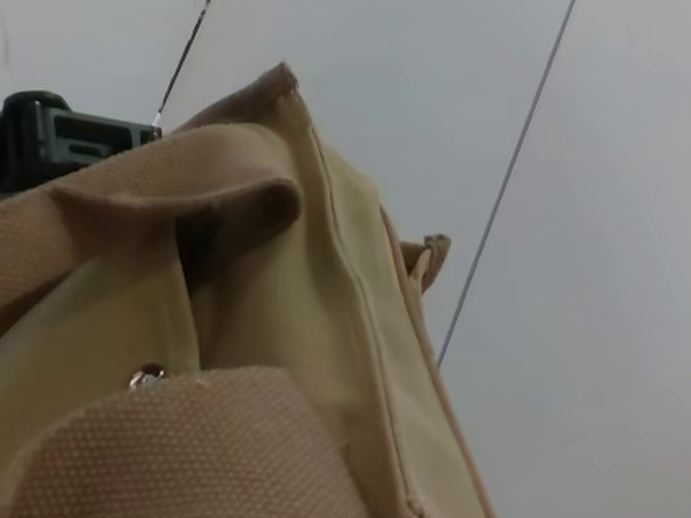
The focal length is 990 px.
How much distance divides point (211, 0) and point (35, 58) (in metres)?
0.17

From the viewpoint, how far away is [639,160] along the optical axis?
618 mm

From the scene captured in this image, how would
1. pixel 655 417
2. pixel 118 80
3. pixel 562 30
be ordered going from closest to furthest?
pixel 655 417
pixel 562 30
pixel 118 80

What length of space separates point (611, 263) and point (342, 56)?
0.954 ft

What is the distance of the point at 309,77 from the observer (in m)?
0.79

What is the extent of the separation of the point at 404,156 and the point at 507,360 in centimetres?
17.9

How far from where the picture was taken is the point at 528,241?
63.6 cm

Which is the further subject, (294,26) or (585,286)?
(294,26)

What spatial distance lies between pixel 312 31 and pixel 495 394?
1.163 ft

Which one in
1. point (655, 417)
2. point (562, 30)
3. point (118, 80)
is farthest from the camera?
point (118, 80)

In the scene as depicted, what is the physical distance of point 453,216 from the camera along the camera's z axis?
0.67m

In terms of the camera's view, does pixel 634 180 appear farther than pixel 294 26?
No

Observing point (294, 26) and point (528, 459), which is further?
point (294, 26)

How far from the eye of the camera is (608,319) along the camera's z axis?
589 millimetres

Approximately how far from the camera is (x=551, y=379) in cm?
59.2

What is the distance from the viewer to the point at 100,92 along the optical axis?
845mm

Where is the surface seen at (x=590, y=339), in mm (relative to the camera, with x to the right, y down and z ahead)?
(145, 48, 589)

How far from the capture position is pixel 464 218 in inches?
26.22

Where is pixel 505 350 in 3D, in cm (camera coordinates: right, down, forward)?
(9.9, 5.7, 61.4)

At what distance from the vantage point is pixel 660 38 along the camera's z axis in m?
0.64

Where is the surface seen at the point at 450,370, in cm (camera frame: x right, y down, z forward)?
(6.6, 7.1, 62.8)

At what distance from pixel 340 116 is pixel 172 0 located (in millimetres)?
227

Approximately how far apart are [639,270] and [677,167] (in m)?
0.07
